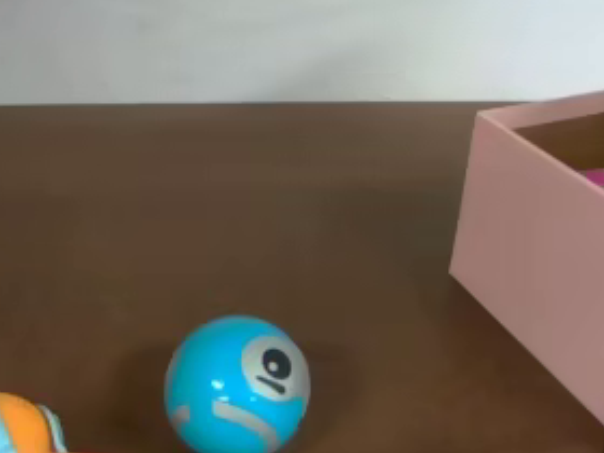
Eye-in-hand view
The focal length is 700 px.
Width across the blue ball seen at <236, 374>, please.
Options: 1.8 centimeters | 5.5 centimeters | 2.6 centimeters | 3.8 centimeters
5.5 centimeters
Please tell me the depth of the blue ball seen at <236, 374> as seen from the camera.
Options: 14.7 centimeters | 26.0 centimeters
26.0 centimeters
